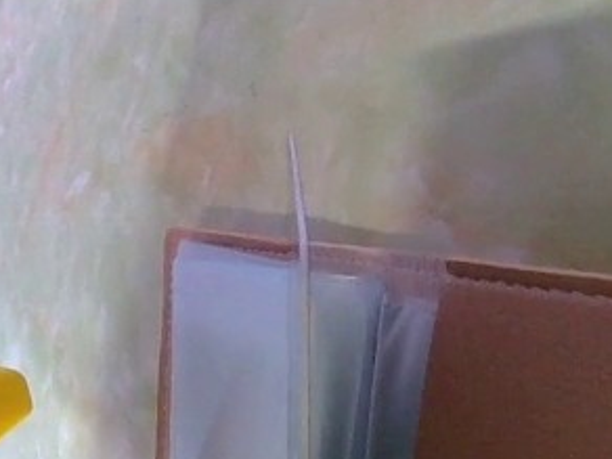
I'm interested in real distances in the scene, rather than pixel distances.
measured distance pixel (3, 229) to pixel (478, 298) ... 34.1 centimetres.
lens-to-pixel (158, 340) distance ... 22.0 centimetres.
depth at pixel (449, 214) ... 12.7 centimetres.
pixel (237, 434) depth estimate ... 16.1 centimetres.
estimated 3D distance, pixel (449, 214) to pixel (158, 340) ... 11.7 centimetres.
